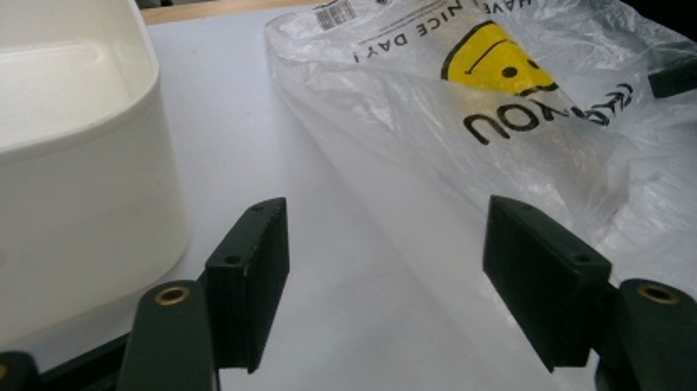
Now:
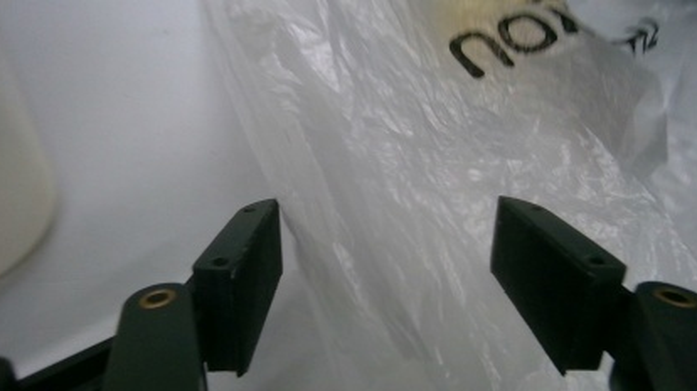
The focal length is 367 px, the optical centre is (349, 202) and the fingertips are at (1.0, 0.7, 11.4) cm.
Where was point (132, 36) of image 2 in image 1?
[225, 117]
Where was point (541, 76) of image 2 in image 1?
[528, 146]
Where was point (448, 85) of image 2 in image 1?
[465, 146]
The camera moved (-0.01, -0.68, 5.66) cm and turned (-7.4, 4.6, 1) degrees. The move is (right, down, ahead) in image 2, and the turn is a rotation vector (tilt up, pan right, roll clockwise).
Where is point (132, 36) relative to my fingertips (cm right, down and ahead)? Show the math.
Same point in image 1: (225, 117)
Lens distortion: small
Corrected for the turn = (225, 117) rotated by (7.4, -4.6, -1) degrees = (183, 64)
Parallax in x = 183 - 132 = 51 px
Pixels from centre = 183 - 349 = -166 px
Depth = (focal length × move right - pixels from centre × move ahead) / parallax = (367 × (-0.01) - (-166) × 5.66) / 51 = (-3.67 - (-939.56)) / 51 = 935.89 / 51 = 18.4 cm
Right of the camera = (x - centre x) × depth / focal length = (132 - 349) × 18.4 / 367 = -10.9 cm
Down from the camera = (y - centre y) × depth / focal length = (36 - 202) × 18.4 / 367 = -8.3 cm
Offset = (right, down, depth) - fingertips = (-10.9, -8.3, 18.4) - (1.0, 0.7, 11.4) = (-11.9, -9.0, 7.0) cm
Would closing now pinch that exact spot? no
